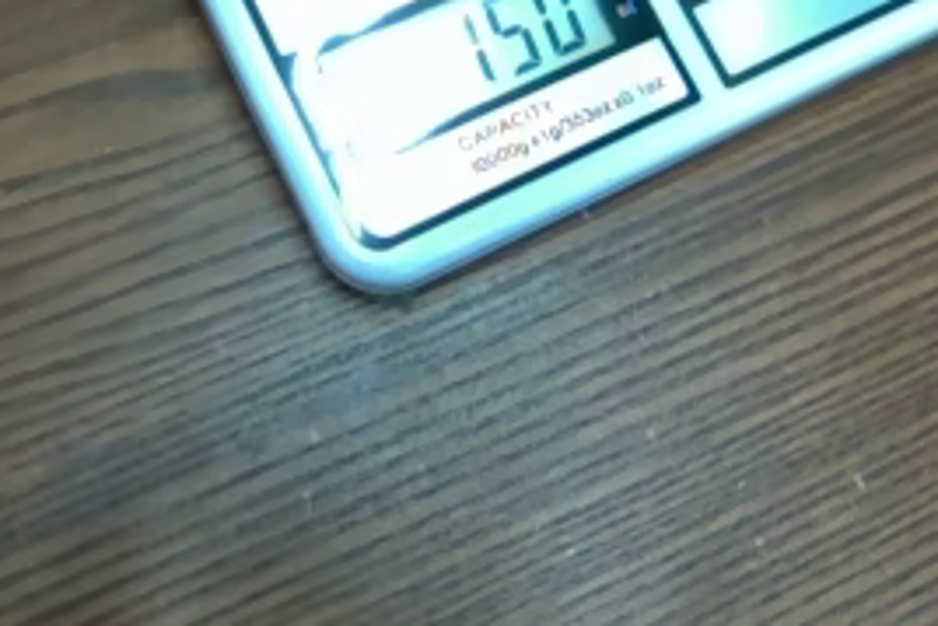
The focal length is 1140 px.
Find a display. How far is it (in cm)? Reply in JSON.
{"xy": [488, 43], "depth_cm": 20.7}
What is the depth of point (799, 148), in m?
0.225
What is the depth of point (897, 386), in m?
0.212
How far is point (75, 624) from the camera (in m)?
0.186
